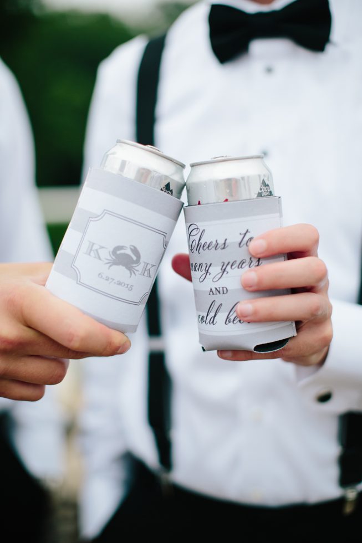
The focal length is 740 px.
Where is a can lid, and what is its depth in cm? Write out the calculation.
Pixel: (225, 159)
Endpoints: (189, 164), (263, 155)
Span in the image = √((263 - 189)² + (164 - 155)²) = 75 px
True span ≈ 4.9 cm
Distance from the camera = focal length × true span / span in the image = 740 × 4.9 / 75 = 48.3 cm
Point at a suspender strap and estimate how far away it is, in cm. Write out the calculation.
Pixel: (152, 304)
Endpoints: (149, 41), (166, 470)
Span in the image = √((166 - 149)² + (470 - 41)²) = 429 px
True span ≈ 40.4 cm
Distance from the camera = focal length × true span / span in the image = 740 × 40.4 / 429 = 69.7 cm
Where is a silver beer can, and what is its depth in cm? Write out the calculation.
Pixel: (232, 249)
Endpoints: (227, 156), (236, 347)
Span in the image = √((236 - 227)² + (347 - 156)²) = 191 px
True span ≈ 12.7 cm
Distance from the camera = focal length × true span / span in the image = 740 × 12.7 / 191 = 49.2 cm
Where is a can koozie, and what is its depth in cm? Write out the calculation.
Pixel: (113, 249)
Endpoints: (93, 317), (133, 181)
Span in the image = √((133 - 93)² + (317 - 181)²) = 142 px
True span ≈ 9.3 cm
Distance from the camera = focal length × true span / span in the image = 740 × 9.3 / 142 = 48.5 cm
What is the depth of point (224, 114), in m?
0.681
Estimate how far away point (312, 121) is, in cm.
65.0
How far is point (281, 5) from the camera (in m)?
0.666
